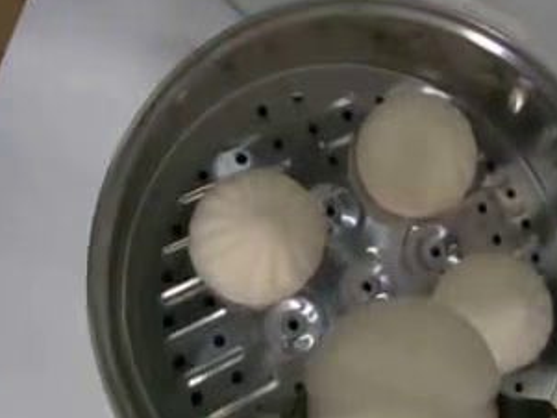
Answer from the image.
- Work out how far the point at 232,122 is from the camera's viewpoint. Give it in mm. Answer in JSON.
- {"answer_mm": 377}
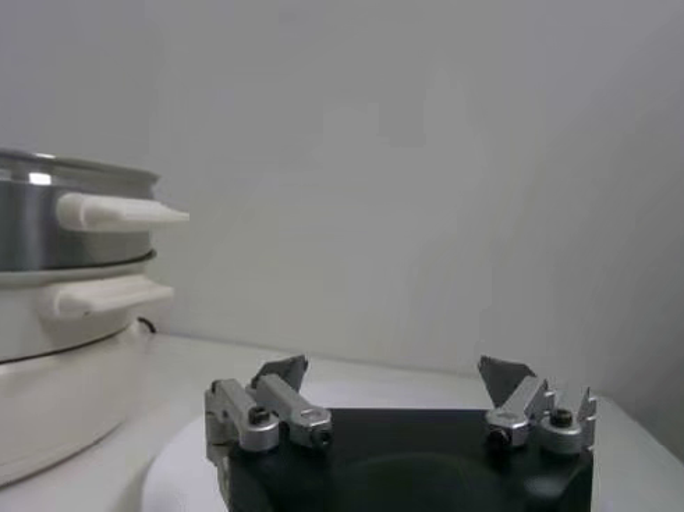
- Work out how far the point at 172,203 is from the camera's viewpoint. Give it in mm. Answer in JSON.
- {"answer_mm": 669}
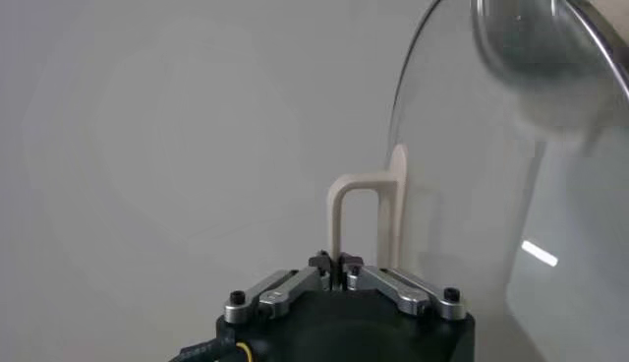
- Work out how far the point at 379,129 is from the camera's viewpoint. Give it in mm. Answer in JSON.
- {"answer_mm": 525}
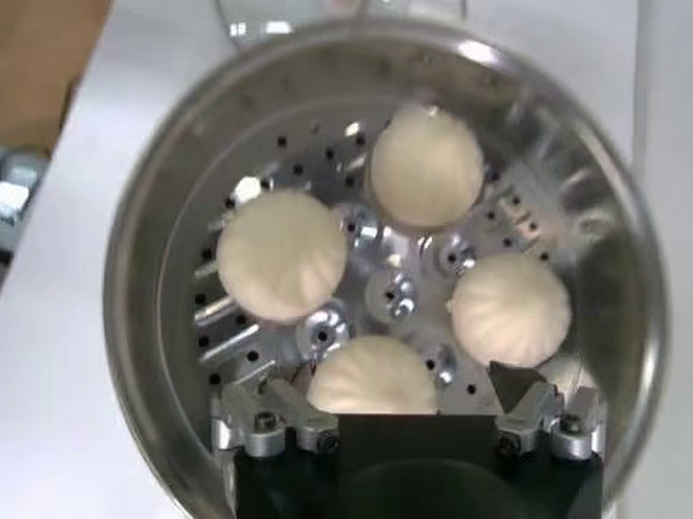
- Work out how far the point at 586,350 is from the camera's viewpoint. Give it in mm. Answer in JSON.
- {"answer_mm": 280}
